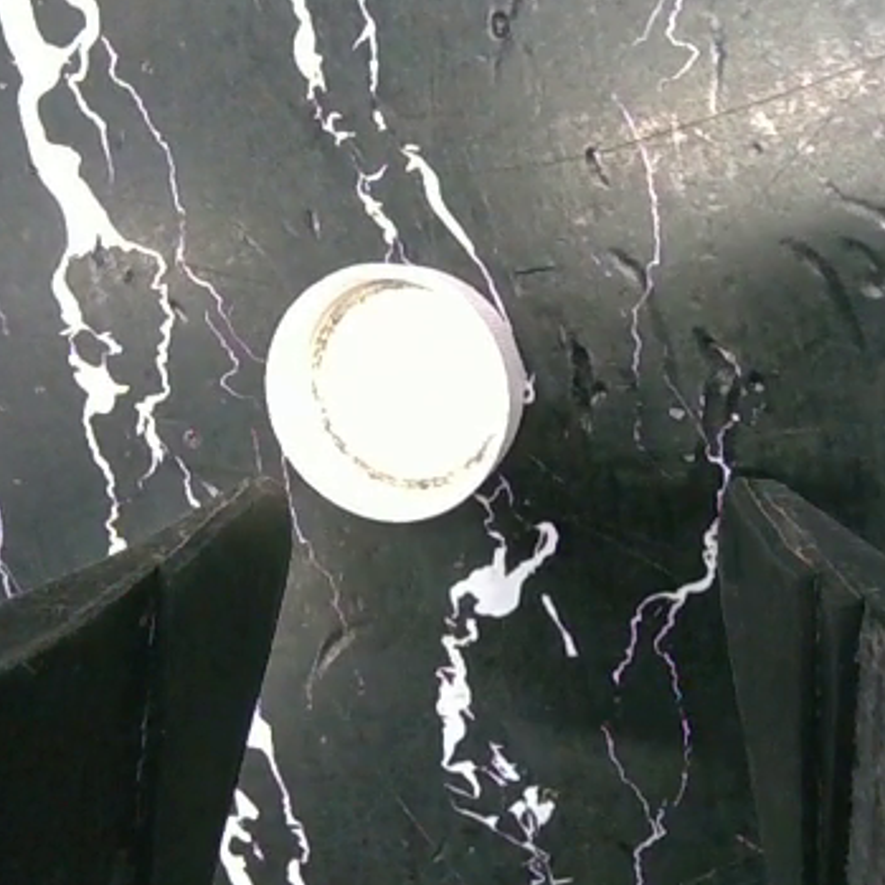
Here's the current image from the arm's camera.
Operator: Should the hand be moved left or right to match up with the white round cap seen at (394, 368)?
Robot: Going by the photo, left.
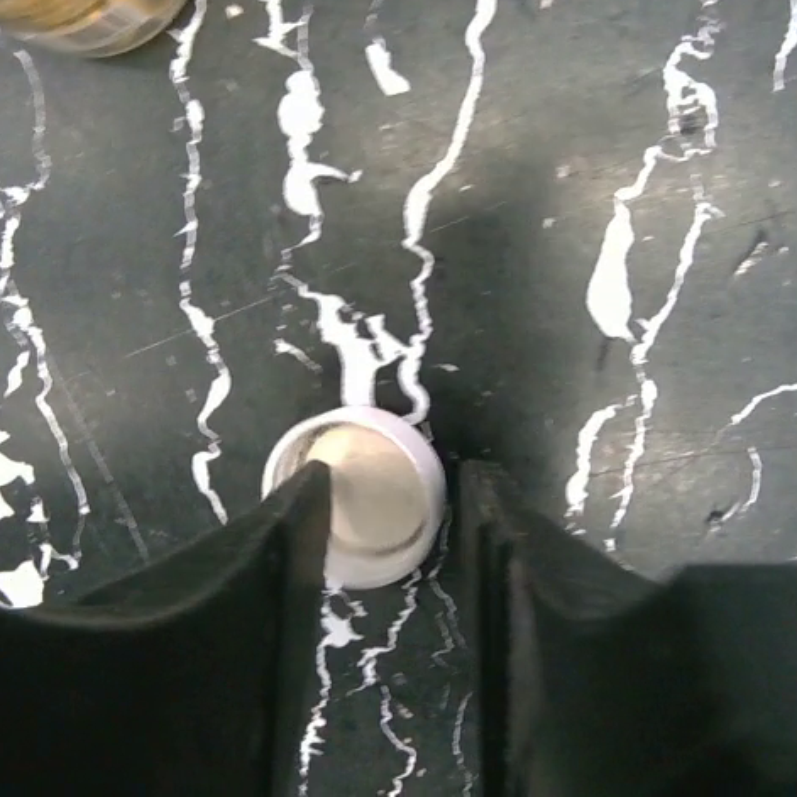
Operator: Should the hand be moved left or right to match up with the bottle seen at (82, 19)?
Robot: Going by the photo, left.
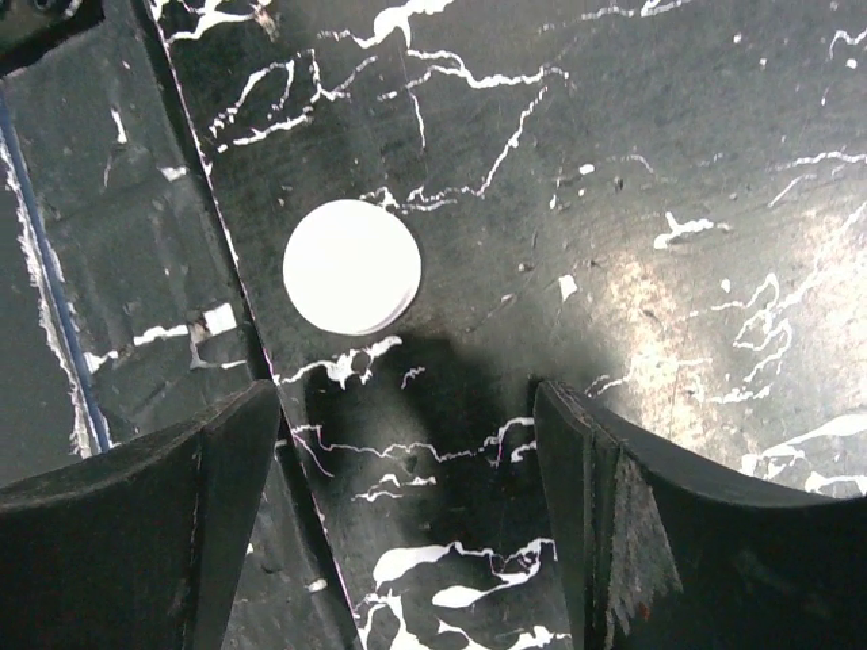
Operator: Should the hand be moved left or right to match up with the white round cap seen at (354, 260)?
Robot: Going by the photo, left.
